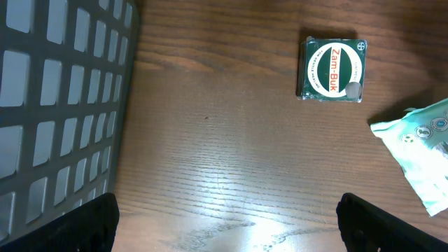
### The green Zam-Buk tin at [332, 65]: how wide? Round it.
roughly 0.06 meters

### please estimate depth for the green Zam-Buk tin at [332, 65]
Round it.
roughly 0.23 meters

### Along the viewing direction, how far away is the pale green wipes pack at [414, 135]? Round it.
roughly 0.22 meters

